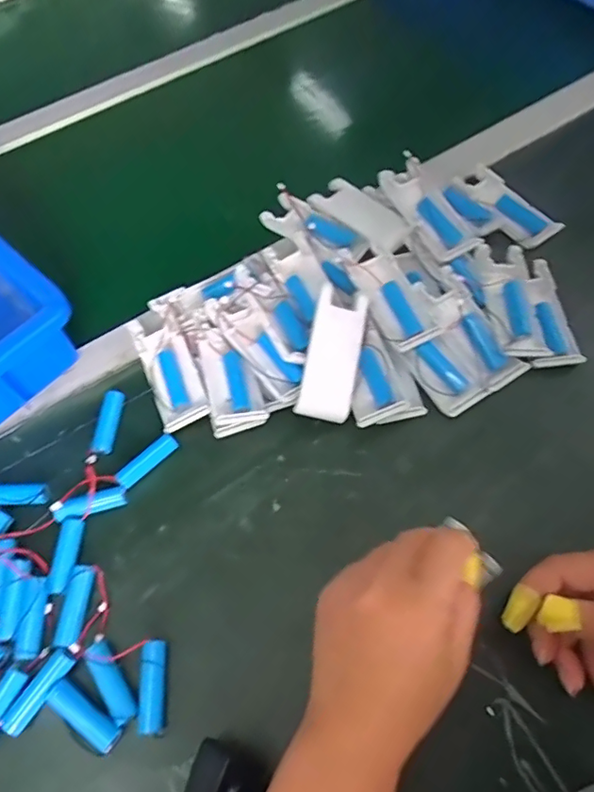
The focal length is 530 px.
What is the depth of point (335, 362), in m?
0.398
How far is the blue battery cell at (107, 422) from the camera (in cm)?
42.0
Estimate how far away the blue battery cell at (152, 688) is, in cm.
32.3
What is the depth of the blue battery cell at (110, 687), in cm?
32.5
